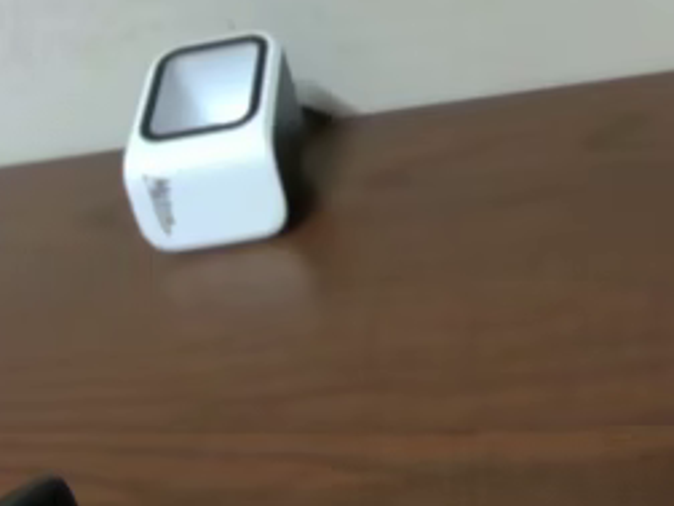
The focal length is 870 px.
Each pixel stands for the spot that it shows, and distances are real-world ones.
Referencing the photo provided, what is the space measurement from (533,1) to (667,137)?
0.447ft

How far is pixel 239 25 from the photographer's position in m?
0.617

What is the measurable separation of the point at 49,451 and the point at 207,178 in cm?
16.0

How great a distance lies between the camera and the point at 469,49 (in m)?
0.590

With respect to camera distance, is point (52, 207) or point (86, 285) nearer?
point (86, 285)

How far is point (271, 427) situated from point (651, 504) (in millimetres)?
165

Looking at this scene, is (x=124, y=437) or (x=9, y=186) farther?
(x=9, y=186)

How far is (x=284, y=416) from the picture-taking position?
0.387m

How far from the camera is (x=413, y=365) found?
0.389 meters

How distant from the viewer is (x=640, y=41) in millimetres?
559

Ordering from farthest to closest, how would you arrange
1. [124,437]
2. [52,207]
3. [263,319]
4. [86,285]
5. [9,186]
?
1. [9,186]
2. [52,207]
3. [86,285]
4. [263,319]
5. [124,437]

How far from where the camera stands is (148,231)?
521mm

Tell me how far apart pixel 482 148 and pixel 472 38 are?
0.291 ft

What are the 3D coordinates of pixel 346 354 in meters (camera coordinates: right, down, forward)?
(0.006, 0.047, 0.411)

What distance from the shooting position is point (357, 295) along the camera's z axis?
0.449 m

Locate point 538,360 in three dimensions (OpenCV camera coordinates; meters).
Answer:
(0.087, 0.046, 0.368)

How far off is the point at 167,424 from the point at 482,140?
0.271 meters

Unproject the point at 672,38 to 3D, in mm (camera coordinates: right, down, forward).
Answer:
(226, -145, 553)

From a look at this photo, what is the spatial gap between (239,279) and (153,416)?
10.2cm

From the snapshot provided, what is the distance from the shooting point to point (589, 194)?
46.7cm

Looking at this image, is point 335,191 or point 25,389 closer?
point 25,389

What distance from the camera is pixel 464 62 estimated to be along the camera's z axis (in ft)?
1.958

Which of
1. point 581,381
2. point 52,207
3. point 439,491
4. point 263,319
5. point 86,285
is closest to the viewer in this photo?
point 439,491
